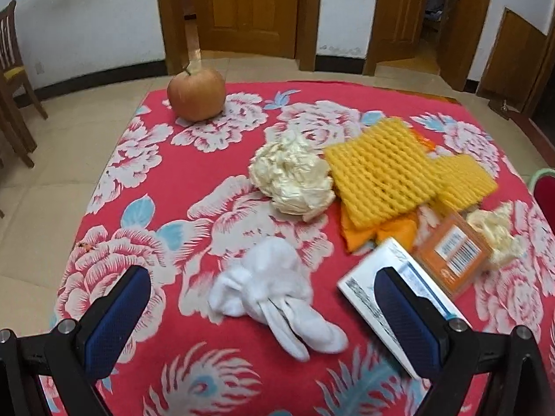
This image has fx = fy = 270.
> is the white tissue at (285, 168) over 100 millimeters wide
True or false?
False.
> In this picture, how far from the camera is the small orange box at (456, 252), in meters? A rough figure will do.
0.14 meters, roughly.
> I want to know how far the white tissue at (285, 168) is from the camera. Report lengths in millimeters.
210 millimeters.
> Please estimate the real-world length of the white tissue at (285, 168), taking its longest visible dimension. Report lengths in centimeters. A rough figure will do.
close to 7 centimeters
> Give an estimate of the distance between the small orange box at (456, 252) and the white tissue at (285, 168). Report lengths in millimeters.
About 141 millimeters.
